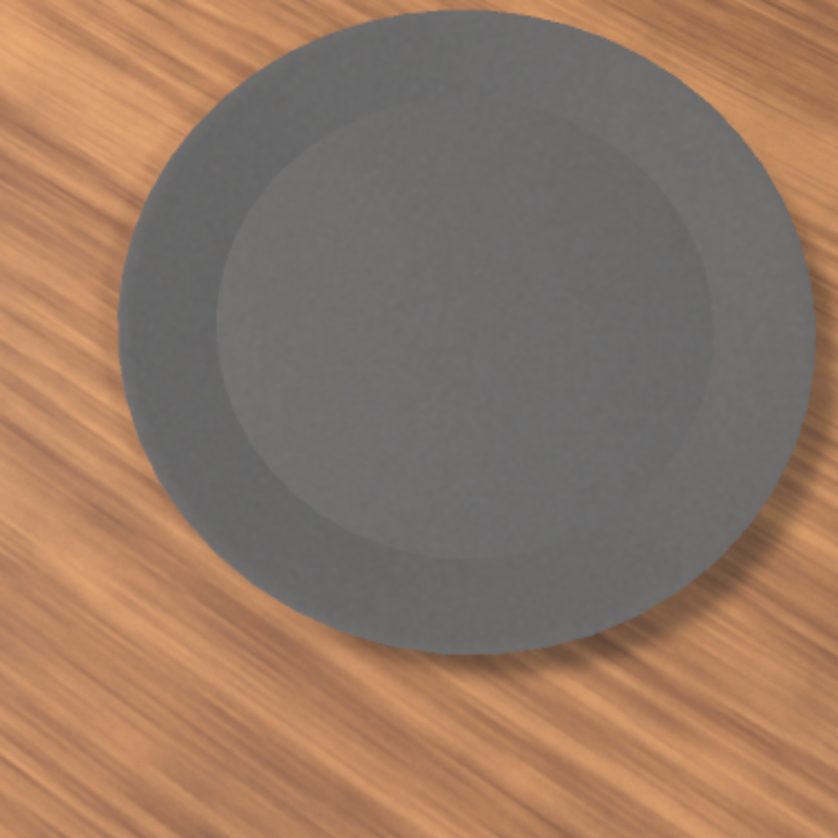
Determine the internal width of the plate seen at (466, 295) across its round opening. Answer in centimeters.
~26.4 cm
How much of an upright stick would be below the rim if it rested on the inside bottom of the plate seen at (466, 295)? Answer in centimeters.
~1.4 cm
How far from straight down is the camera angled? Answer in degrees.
~17°
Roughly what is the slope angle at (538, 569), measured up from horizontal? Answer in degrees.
~22°
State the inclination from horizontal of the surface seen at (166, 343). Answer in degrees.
~22°
